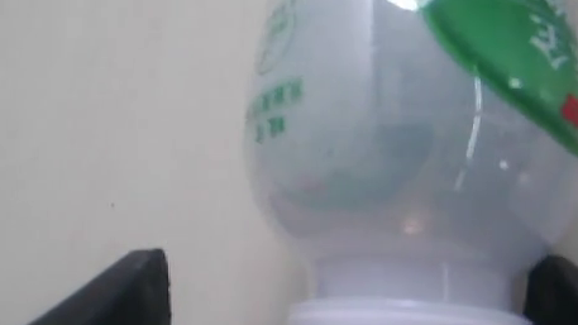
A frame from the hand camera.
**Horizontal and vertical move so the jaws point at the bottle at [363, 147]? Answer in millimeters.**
right by 1 and up by 37

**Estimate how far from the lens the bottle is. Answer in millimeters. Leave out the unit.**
92

